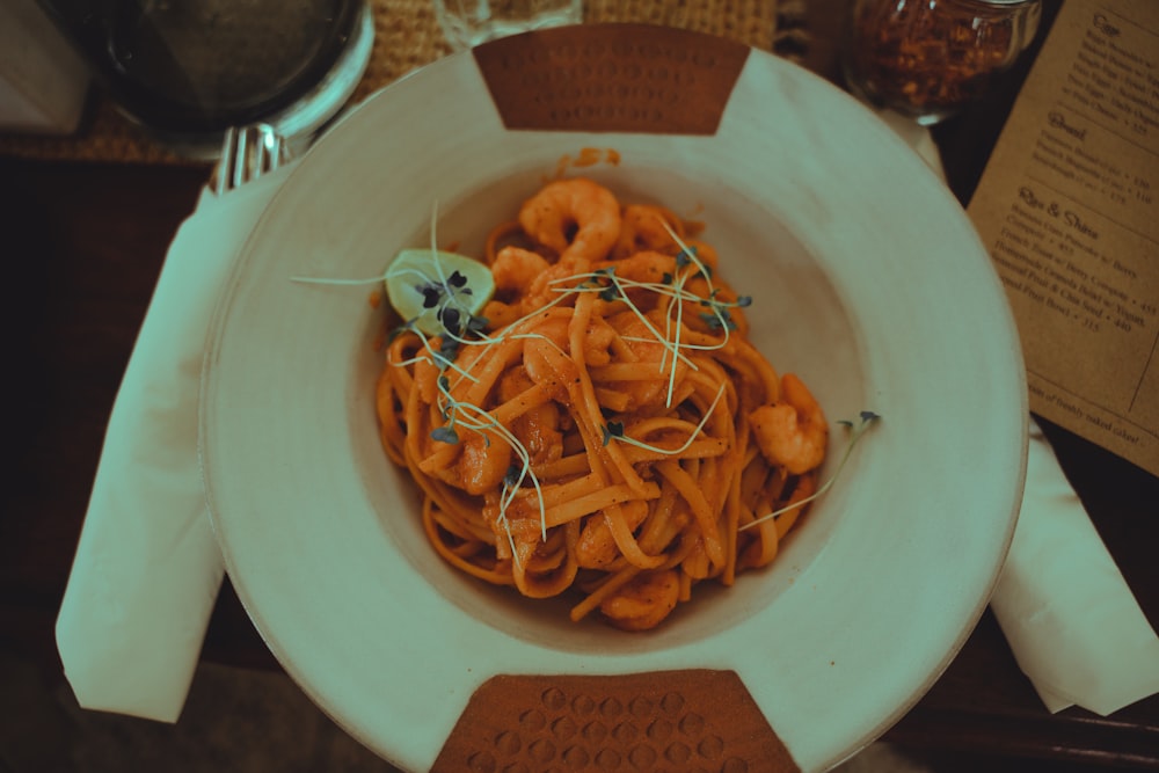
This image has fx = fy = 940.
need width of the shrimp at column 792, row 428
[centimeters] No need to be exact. Roughly 3 cm.
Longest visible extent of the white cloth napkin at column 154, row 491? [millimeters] Roughly 173 mm at its longest.
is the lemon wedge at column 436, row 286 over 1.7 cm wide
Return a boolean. true
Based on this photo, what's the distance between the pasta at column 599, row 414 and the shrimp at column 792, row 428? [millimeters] ~67 mm
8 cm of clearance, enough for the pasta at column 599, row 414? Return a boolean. false
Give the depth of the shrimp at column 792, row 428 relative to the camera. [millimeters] Maybe 314 mm.
